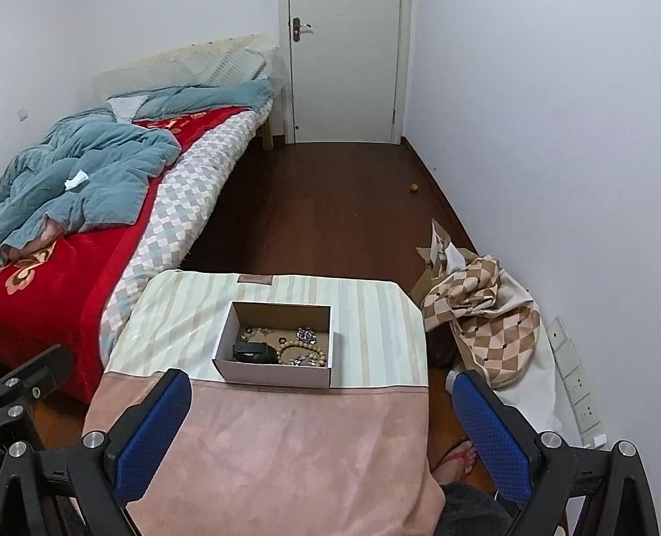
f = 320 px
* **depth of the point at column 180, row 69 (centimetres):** 179.0
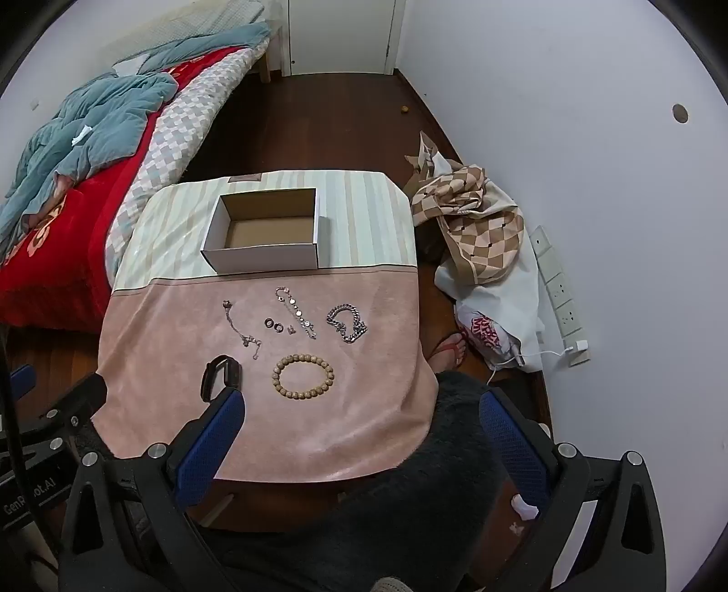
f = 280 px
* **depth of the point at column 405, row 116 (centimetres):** 145.3
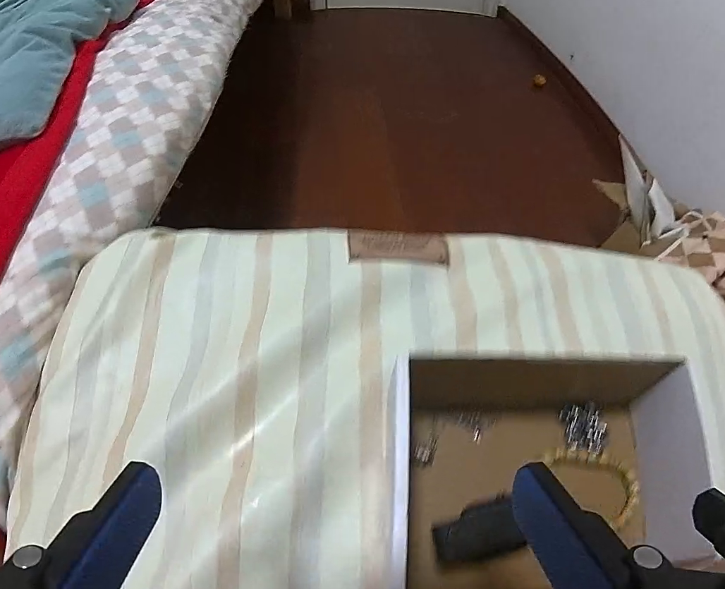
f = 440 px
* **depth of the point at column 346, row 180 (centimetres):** 104.2
